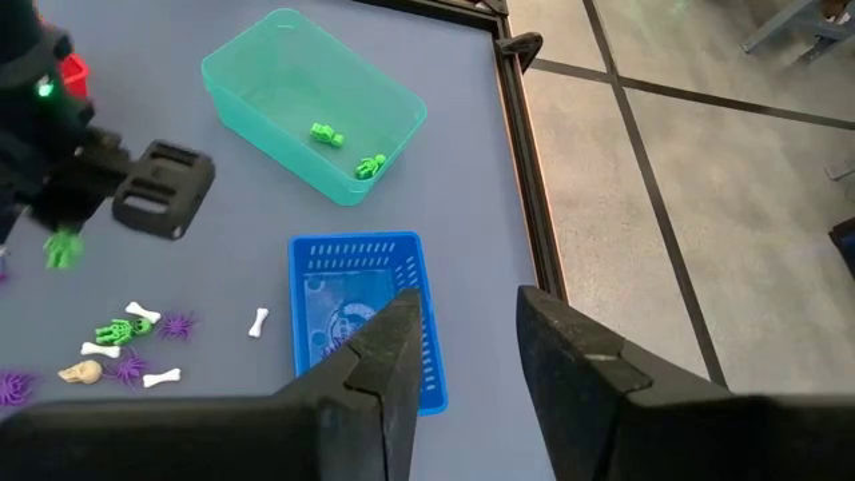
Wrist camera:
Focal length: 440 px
Would the green skeleton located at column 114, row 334 mostly fit inside a crop of the image's left half? yes
A gripper heading camera-left to come level with the green skeleton halts here. Which error is this, stopped short or overshot? stopped short
